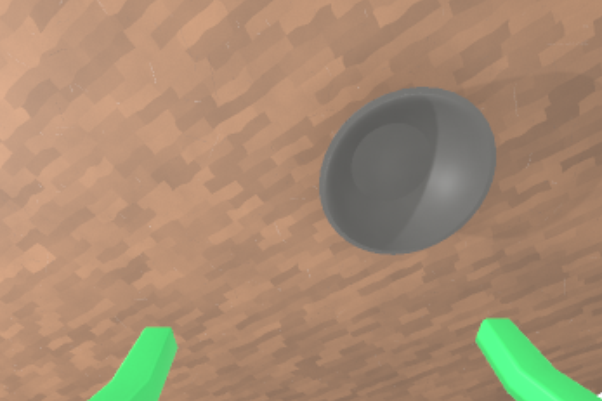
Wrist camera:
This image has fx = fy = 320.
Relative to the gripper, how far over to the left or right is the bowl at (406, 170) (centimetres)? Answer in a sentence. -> Relative to the jaws, the side-to-side position of the bowl is 6.7 cm to the right.
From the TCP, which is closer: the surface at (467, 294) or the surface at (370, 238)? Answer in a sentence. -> Measured against the surface at (467, 294) and the surface at (370, 238), the gripper tips sit closer to the surface at (370, 238).
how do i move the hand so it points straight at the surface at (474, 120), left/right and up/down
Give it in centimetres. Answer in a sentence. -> Before approaching the surface at (474, 120), the arm must first move 8.8 cm to the right and 4.8 cm up.
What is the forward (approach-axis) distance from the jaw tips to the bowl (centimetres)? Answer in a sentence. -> The forward offset of the bowl from the gripper's fingertips along the gripper's axis is 13.6 cm.
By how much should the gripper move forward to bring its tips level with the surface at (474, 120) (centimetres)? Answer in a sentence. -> In the pointing direction, the distance still to close between the jaws and the surface at (474, 120) is 10.6 cm.
